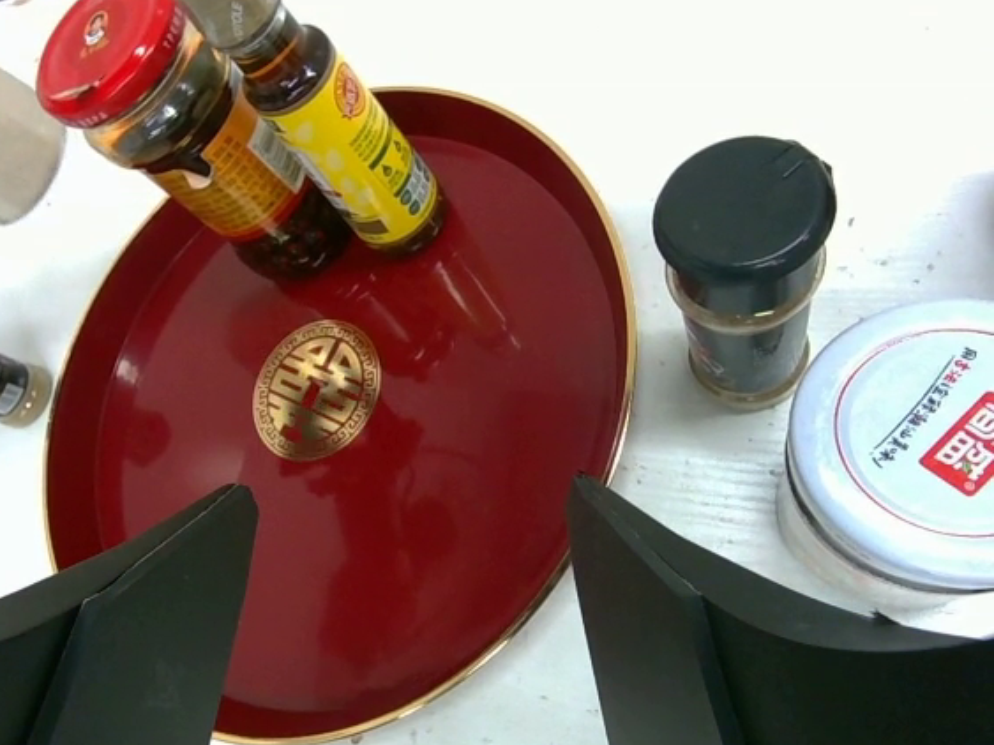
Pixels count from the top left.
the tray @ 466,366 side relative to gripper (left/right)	right
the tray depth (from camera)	297 mm
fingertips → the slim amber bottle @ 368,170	170 mm
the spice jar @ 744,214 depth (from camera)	164 mm
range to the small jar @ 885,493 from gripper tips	100 mm
